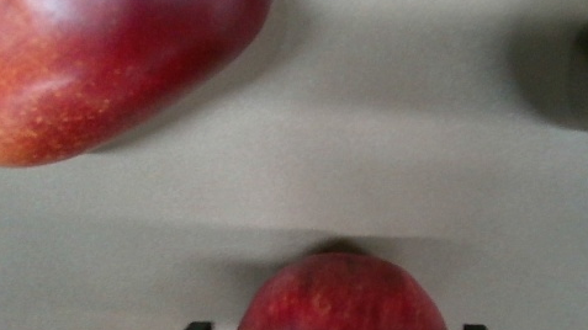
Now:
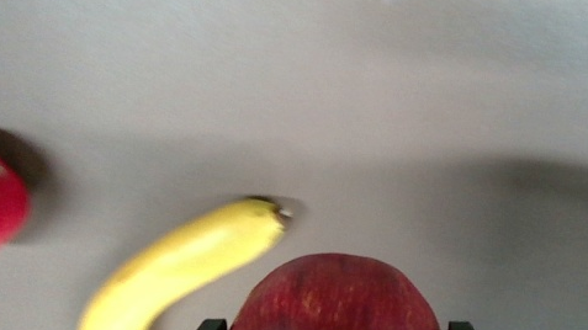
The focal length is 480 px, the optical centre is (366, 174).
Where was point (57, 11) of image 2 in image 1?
[214, 175]
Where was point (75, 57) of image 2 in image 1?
[233, 240]
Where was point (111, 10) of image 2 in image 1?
[297, 173]
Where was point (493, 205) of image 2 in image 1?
out of view
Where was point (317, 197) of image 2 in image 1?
out of view
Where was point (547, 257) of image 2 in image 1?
out of view
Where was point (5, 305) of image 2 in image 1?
out of view
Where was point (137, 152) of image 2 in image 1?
out of view
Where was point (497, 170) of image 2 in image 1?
out of view
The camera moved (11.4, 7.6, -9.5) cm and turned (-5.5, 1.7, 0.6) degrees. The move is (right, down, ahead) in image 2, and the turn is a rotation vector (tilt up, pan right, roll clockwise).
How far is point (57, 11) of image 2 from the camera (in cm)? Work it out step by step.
Match in image 1: (214, 175)
Lens distortion: small
Without the rotation = (214, 175) rotated by (5.5, -1.7, -0.6) degrees = (197, 130)
Parallax in x = 197 - 57 = 140 px
Pixels from centre = 197 - 366 = -169 px
Depth = (focal length * move right - pixels from centre * move ahead) / parallax = (480 * 11.4 - (-169) * (-9.5)) / 140 = (5472 - 1605.5) / 140 = 3866.5 / 140 = 27.6 cm
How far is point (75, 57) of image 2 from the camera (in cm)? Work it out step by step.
Match in image 1: (233, 240)
Lens distortion: small
Without the rotation = (233, 240) rotated by (5.5, -1.7, -0.6) degrees = (219, 195)
Parallax in x = 219 - 75 = 144 px
Pixels from centre = 219 - 366 = -147 px
Depth = (focal length * move right - pixels from centre * move ahead) / parallax = (480 * 11.4 - (-147) * (-9.5)) / 144 = (5472 - 1396.5) / 144 = 4075.5 / 144 = 28.3 cm
